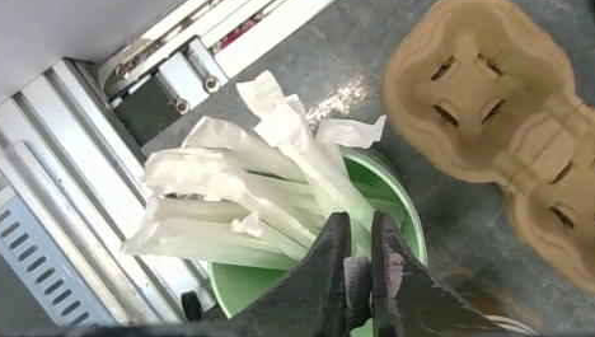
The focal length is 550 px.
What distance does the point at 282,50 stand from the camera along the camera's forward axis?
0.412 meters

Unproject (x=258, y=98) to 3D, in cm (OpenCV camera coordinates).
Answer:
(-1.4, -2.6, 20.5)

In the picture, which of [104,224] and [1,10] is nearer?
[1,10]

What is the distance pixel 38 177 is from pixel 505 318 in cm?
36.2

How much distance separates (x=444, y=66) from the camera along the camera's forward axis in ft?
1.205

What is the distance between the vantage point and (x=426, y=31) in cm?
32.6

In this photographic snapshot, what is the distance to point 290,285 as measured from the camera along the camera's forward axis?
0.096 meters

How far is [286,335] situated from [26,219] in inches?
16.59

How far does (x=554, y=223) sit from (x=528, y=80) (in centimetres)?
9.6

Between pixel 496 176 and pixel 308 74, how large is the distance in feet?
0.523

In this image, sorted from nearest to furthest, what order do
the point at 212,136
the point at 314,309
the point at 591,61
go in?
1. the point at 314,309
2. the point at 212,136
3. the point at 591,61

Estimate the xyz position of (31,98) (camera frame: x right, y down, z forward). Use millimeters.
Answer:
(-197, -53, 438)

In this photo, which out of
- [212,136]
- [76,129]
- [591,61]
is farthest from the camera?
[76,129]

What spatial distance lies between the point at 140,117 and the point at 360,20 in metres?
0.187

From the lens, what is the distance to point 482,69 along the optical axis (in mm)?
360

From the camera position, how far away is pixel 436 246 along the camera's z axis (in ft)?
1.339

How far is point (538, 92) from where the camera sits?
338 millimetres

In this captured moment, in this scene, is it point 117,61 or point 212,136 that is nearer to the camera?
point 212,136

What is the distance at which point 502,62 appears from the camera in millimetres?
350

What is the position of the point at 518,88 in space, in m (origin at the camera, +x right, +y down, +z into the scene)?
(0.150, -0.055, 0.358)

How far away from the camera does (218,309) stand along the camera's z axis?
1.409 ft

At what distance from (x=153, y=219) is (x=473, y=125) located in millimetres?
237
